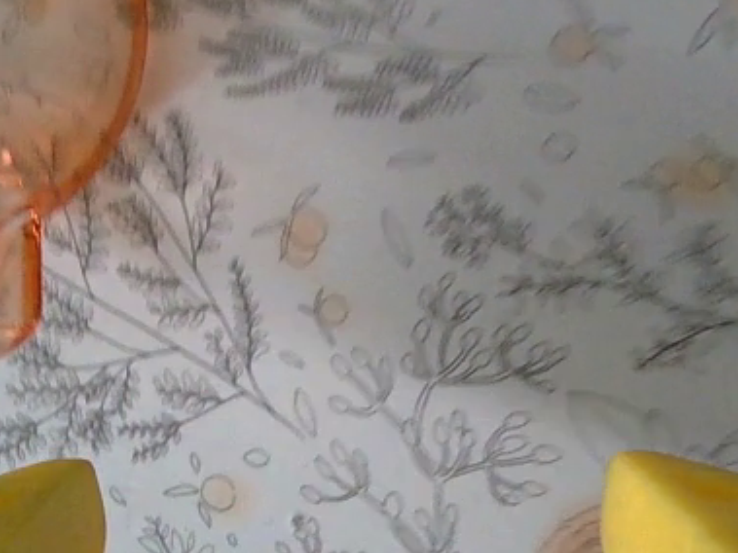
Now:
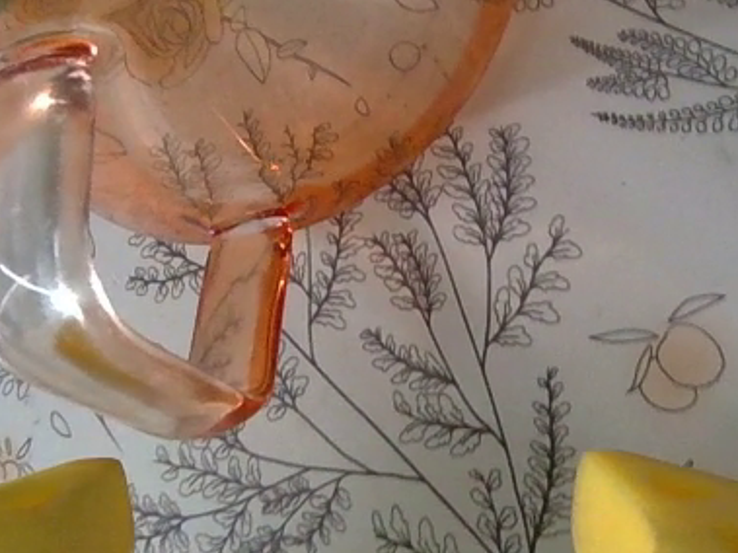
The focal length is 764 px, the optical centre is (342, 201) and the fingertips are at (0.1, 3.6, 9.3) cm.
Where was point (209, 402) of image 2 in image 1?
out of view
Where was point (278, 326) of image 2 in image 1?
[41, 282]
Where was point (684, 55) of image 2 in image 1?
[267, 40]
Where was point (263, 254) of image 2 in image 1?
[19, 239]
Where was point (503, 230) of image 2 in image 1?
[187, 178]
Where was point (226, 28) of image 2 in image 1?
out of view
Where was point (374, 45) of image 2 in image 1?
[74, 72]
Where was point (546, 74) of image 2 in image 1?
[190, 70]
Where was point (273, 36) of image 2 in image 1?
[4, 79]
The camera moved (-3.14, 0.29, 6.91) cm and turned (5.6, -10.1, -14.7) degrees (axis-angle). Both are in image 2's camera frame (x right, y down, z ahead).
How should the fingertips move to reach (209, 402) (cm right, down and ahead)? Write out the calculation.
In image 1: out of view, so can't triangulate
Estimated depth ~ 8.2 cm
Right of the camera = (x - centre x) * depth / focal length = (209 - 342) * 8.2 / 764 = -1.4 cm
Down from the camera = (y - centre y) * depth / focal length = (402 - 201) * 8.2 / 764 = 2.2 cm
Offset = (right, down, depth) - fingertips = (-1.4, 2.2, 8.2) - (0.1, 3.6, 9.3) = (-1.5, -1.4, -1.1) cm
Between the fingers? maybe
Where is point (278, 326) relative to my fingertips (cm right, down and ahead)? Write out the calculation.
In image 1: (41, 282)
Lens distortion: small
With the camera's turn undone = (41, 282) rotated by (-5.6, 10.1, 14.7) degrees = (165, 292)
Parallax in x = 165 - 278 = -113 px
Pixels from centre = 165 - 342 = -177 px
Depth = (focal length * move right - pixels from centre * move ahead) / parallax = (764 * (-3.14) - (-177) * 6.91) / (-113) = (-2398.96 - (-1223.07)) / (-113) = -1175.89 / (-113) = 10.4 cm
Right of the camera = (x - centre x) * depth / focal length = (278 - 342) * 10.4 / 764 = -0.9 cm
Down from the camera = (y - centre y) * depth / focal length = (326 - 201) * 10.4 / 764 = 1.7 cm
Offset = (right, down, depth) - fingertips = (-0.9, 1.7, 10.4) - (0.1, 3.6, 9.3) = (-1.0, -1.9, 1.1) cm
Between the fingers? no
